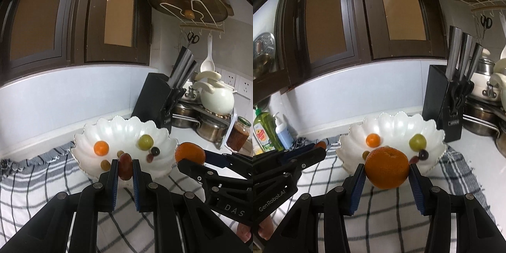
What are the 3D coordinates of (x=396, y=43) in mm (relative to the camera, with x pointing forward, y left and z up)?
(401, -61, 340)

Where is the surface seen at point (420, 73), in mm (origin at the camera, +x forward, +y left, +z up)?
(409, -155, 207)

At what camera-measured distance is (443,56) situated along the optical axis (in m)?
0.43

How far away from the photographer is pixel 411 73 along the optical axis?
40.7cm

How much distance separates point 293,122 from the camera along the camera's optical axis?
0.44 meters

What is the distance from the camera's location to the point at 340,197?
0.223ft

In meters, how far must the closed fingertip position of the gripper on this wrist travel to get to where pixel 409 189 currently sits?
0.15

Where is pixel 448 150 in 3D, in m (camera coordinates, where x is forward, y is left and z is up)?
(0.299, -0.197, -0.066)

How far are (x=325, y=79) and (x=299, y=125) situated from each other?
0.24 meters

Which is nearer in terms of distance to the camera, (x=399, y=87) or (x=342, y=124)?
(x=399, y=87)

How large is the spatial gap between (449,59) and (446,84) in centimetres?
6.4

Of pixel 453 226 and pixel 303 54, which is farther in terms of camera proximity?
pixel 303 54

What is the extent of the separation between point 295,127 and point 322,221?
1.421ft

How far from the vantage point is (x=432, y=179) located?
238 millimetres

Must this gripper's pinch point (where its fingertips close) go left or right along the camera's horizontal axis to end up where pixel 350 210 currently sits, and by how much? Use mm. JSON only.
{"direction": "left", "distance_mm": 29}

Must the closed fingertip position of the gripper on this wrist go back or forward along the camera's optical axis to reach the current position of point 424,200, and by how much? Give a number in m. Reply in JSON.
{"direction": "back", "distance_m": 0.063}

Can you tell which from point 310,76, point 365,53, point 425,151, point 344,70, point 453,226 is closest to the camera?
point 453,226

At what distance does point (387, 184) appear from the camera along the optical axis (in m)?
0.10

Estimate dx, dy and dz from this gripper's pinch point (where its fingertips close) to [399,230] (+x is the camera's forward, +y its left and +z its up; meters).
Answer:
(0.026, -0.023, -0.142)

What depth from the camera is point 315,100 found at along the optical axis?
0.42m

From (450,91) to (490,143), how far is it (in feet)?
0.84

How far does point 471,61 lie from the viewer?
7.55 inches

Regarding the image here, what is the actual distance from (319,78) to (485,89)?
574mm

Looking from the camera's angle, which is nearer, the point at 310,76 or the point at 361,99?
the point at 361,99

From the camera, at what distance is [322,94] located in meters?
0.41

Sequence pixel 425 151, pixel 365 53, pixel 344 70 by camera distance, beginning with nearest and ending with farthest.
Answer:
1. pixel 425 151
2. pixel 344 70
3. pixel 365 53

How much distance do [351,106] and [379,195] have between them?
0.33 m
